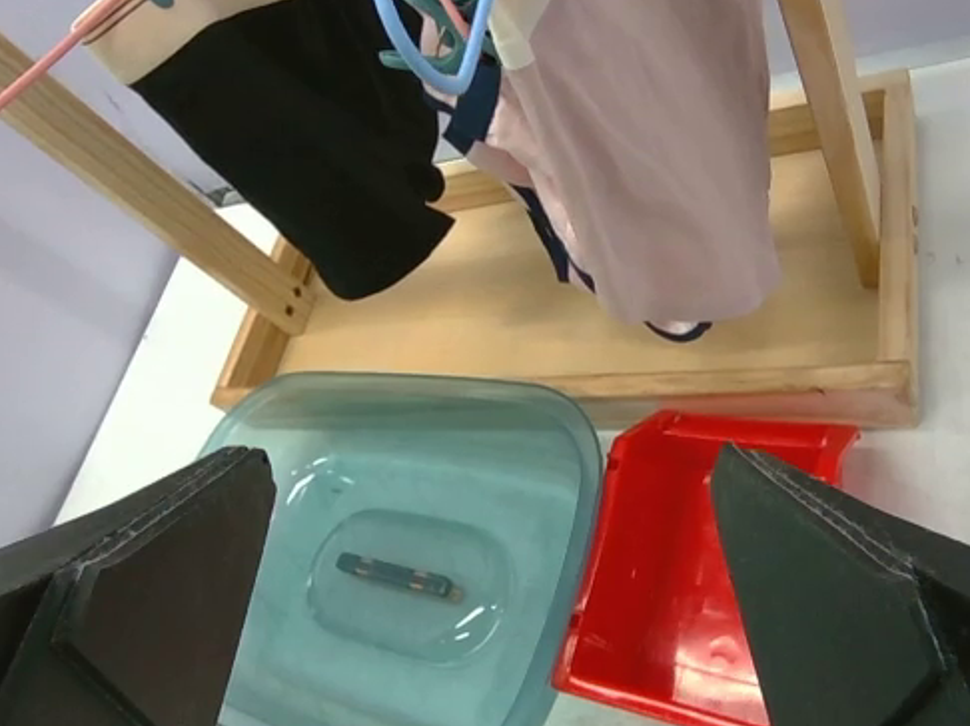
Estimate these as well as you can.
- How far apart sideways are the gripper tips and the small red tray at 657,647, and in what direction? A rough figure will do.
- 0.10 m to the right
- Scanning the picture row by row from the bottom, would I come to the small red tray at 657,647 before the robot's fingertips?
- yes
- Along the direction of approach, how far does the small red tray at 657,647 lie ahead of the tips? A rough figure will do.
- about 0.08 m
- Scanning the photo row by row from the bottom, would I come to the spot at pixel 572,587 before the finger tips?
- yes
